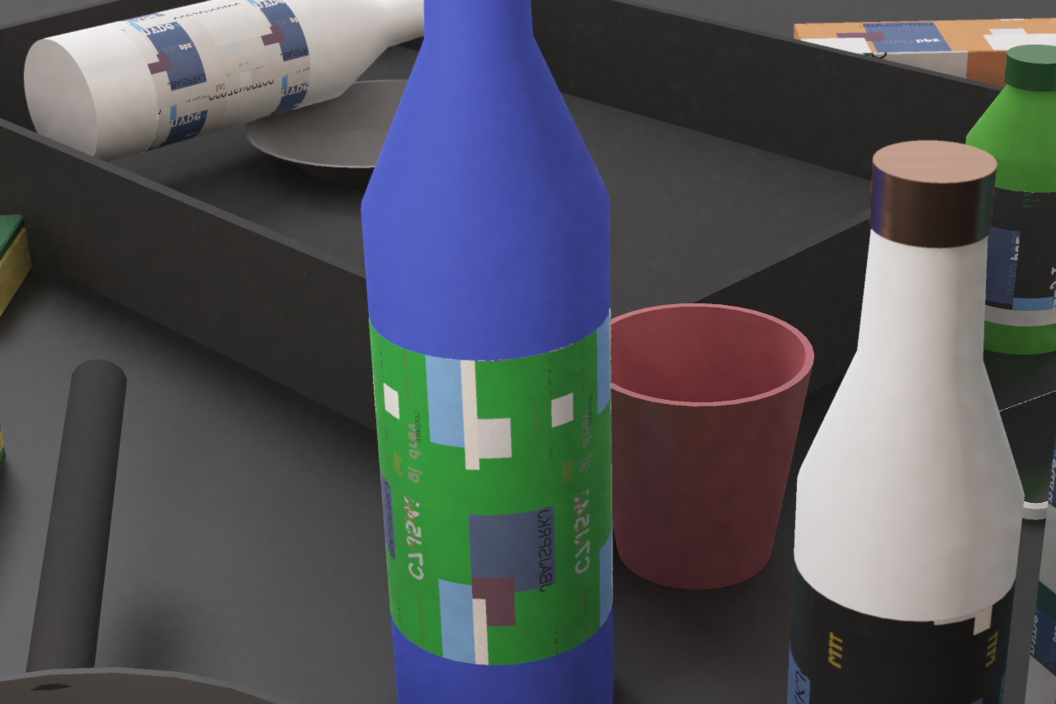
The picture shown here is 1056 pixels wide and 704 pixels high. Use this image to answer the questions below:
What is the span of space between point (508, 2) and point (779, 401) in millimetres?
205

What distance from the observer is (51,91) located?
1.026 metres

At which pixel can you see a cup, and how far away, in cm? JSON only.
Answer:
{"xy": [702, 454], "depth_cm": 65.2}

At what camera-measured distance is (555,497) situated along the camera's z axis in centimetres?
56.2

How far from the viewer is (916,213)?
43.7cm

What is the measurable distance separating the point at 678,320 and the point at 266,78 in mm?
444

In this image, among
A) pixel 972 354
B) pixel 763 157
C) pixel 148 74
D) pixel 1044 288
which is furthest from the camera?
pixel 763 157

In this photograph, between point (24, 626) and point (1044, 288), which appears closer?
point (24, 626)

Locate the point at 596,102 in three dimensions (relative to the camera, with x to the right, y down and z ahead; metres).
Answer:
(0.045, -0.166, 1.204)

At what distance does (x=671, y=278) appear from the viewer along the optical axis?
944mm

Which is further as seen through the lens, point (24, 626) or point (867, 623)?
point (24, 626)

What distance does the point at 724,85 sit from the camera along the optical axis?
111.8 cm

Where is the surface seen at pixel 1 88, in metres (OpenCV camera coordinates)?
(-0.337, -0.169, 1.154)

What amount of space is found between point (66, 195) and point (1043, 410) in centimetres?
50.4

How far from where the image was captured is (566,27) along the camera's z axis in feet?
3.941

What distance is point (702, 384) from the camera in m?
0.724

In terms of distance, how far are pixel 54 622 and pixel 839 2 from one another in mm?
984

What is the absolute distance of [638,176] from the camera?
1.079 metres
